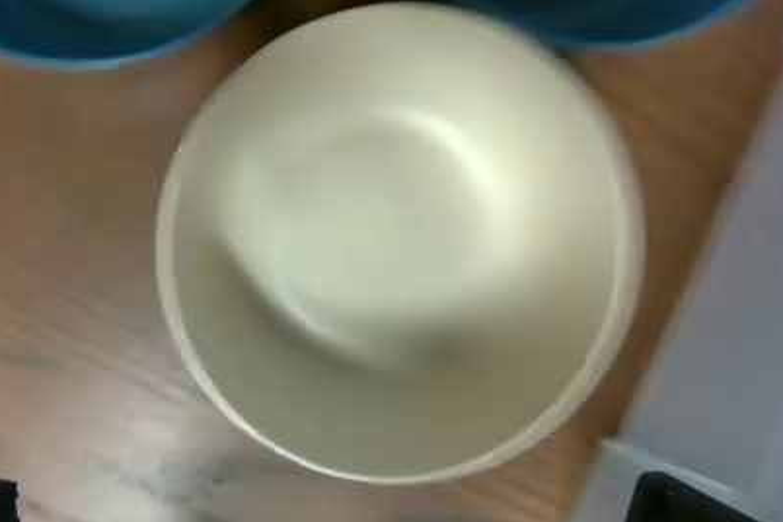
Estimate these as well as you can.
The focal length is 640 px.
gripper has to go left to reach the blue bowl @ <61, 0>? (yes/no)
yes
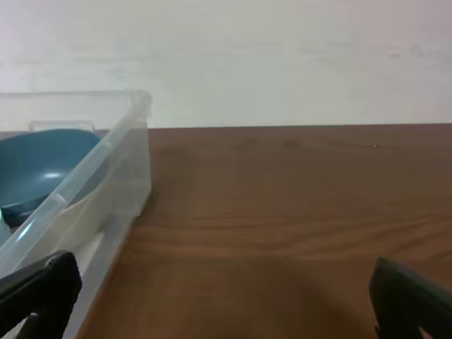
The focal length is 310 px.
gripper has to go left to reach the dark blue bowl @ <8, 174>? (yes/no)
yes
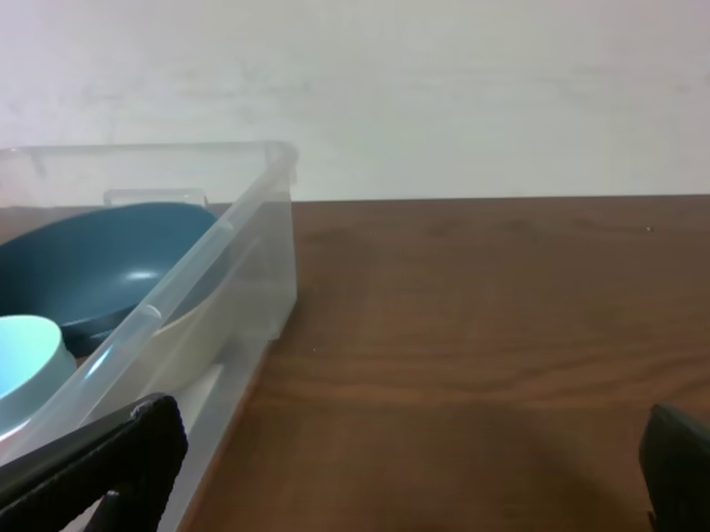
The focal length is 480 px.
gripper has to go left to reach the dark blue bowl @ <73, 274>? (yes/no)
yes
